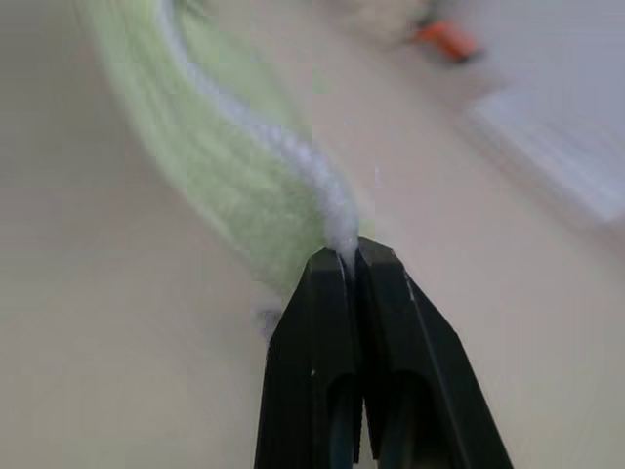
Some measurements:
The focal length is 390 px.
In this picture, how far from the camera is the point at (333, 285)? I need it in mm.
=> about 71 mm
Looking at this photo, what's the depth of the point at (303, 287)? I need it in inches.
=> about 3 in
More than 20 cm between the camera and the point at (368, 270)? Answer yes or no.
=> no
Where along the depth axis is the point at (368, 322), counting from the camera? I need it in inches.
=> about 3 in
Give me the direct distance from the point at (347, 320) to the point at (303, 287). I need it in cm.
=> about 1 cm
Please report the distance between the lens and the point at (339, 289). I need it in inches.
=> about 3 in
